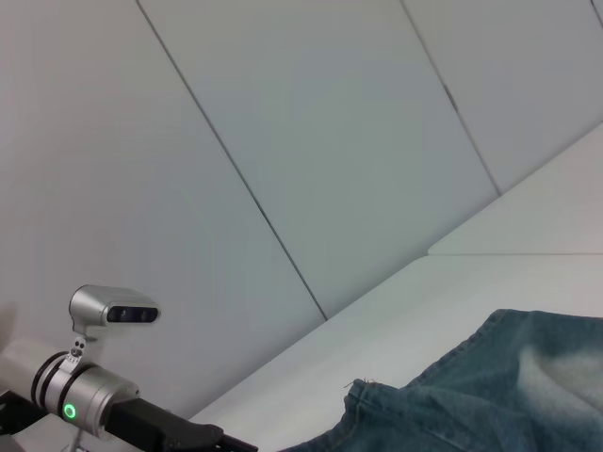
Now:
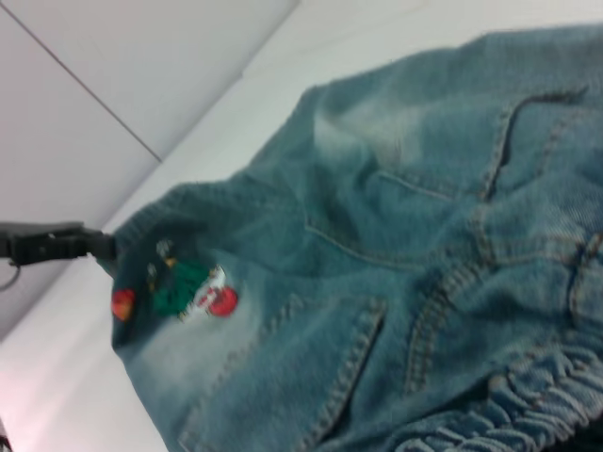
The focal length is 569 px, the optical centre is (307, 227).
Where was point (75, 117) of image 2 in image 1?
[262, 258]
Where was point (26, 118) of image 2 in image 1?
[219, 251]
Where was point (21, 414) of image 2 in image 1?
out of view
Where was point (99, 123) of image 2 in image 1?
[281, 268]
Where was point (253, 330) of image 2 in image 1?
out of view
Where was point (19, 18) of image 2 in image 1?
[239, 161]
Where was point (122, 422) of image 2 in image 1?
out of view
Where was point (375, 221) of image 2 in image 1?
out of view
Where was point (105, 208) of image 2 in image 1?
[263, 352]
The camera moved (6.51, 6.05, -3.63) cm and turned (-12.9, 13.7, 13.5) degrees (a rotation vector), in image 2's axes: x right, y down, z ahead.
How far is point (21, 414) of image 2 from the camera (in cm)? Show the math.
Same point in image 1: out of view, so can't triangulate
Depth ≈ 56.9 cm
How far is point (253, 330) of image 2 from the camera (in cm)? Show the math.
Same point in image 1: out of view, so can't triangulate
Depth ≈ 37.7 cm
